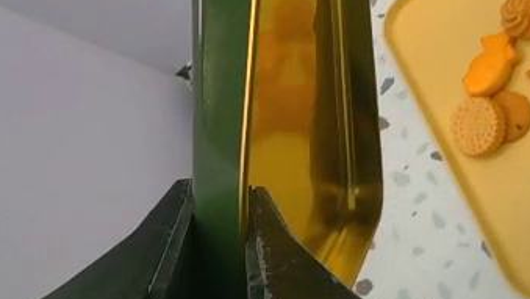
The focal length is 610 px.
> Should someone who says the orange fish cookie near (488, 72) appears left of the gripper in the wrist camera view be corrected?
Yes
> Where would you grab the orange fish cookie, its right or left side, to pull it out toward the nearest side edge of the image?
Right
